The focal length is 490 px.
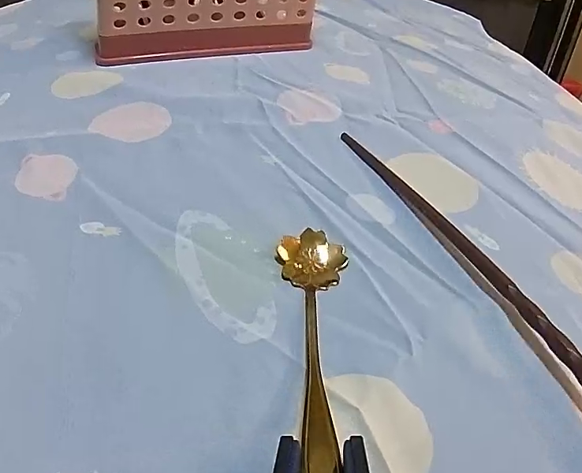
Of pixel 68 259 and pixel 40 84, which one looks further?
pixel 40 84

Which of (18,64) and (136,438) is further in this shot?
(18,64)

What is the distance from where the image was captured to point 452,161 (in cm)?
27.8

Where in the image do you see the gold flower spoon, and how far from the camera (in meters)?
(315, 356), 0.159 meters

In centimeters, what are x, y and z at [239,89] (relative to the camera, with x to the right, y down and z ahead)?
(-3.5, -10.0, 31.8)

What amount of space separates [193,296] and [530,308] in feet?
0.449

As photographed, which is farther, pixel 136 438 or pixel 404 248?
pixel 404 248

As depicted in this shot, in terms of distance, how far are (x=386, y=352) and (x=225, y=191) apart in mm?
109

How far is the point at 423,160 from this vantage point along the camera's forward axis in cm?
27.2

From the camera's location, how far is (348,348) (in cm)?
16.5

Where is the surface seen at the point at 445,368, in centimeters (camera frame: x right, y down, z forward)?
(5.5, 4.6, 16.1)

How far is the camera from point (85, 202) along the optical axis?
0.212 meters

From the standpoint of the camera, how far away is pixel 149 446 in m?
0.129

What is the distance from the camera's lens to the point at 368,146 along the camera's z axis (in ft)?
0.906

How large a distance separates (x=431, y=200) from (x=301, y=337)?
114 millimetres

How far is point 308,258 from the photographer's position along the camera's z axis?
0.628 ft

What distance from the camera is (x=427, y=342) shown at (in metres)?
0.170

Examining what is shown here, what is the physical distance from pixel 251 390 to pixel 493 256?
13.1 cm
